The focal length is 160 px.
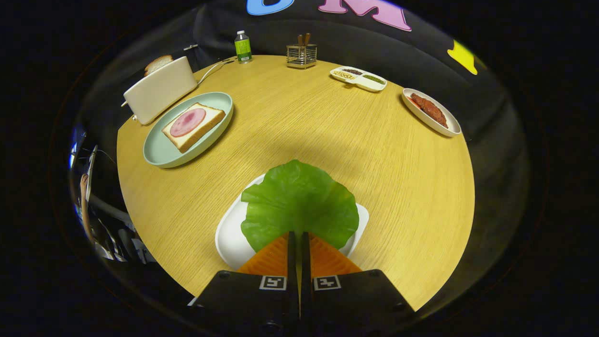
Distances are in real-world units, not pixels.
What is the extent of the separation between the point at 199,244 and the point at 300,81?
0.458 meters

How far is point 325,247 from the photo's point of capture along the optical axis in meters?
0.112

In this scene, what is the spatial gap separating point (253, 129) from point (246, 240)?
0.670 ft

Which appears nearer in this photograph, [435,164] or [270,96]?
[435,164]

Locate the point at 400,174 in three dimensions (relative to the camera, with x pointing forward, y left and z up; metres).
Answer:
(0.203, -0.153, -0.010)

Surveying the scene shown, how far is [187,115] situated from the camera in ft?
0.815

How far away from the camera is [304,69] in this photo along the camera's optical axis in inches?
16.33

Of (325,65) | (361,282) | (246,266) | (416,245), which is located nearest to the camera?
(361,282)

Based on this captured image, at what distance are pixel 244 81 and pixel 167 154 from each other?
0.331m

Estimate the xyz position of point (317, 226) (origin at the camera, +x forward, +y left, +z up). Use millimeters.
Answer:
(148, -18, -67)

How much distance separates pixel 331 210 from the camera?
0.154m

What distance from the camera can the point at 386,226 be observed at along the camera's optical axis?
16.6cm

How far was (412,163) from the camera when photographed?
21.3 cm

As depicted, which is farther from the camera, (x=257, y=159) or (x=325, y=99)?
(x=325, y=99)

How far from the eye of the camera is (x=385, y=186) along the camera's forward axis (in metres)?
0.195

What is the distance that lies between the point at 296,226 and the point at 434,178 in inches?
9.66

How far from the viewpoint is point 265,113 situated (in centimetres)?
28.6

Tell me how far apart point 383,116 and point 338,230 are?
0.887 feet

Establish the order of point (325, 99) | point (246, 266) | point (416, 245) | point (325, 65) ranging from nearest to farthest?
point (246, 266), point (416, 245), point (325, 99), point (325, 65)

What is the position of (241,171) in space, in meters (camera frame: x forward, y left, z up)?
(0.214, 0.084, -0.004)

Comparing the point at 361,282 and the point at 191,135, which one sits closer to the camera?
the point at 361,282

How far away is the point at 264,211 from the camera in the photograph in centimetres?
15.7

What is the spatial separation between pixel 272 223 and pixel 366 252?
0.120m
